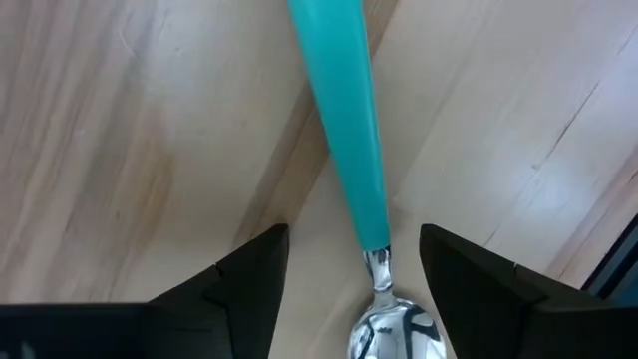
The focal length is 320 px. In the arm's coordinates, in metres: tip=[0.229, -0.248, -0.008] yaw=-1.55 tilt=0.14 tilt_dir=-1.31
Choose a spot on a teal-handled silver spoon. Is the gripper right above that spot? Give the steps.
Teal-handled silver spoon: at (395, 333)
Spot straight below the gripper: (352, 239)
Gap right in the picture ≈ 0.013 m
Gap up in the picture ≈ -0.031 m
Picture right, in the arm's axes = (cos(yaw), sin(yaw)) = (cos(-1.55), sin(-1.55)) = (0.021, -1.000)
Picture up, in the arm's axes = (-sin(yaw), cos(yaw)) = (1.000, 0.021)
Move = gap right × picture right + gap up × picture up = 0.013 × (0.021, -1.000) + (-0.031) × (1.000, 0.021) = (-0.031, -0.014) m
New position = tip + move = (0.229, -0.248) + (-0.031, -0.014) = (0.198, -0.262) m
Distance to move = √((-0.031)² + (-0.014)²) = 0.034 m
Lined up (within 0.02 m)? 0.034 ≥ 0.02, so no
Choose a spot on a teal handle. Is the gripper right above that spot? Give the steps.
Teal handle: at (329, 20)
Spot straight below the gripper: (352, 239)
Gap right in the picture ≈ -0.011 m
Gap up in the picture ≈ 0.064 m
Picture right, in the arm's axes = (cos(yaw), sin(yaw)) = (cos(-1.55), sin(-1.55)) = (0.021, -1.000)
Picture up, in the arm's axes = (-sin(yaw), cos(yaw)) = (1.000, 0.021)
Move = gap right × picture right + gap up × picture up = -0.011 × (0.021, -1.000) + 0.064 × (1.000, 0.021) = (0.064, 0.012) m
New position = tip + move = (0.229, -0.248) + (0.064, 0.012) = (0.293, -0.236) m
Distance to move = √(0.064² + 0.012²) = 0.065 m
Lined up (within 0.02 m)? 0.065 ≥ 0.02, so no
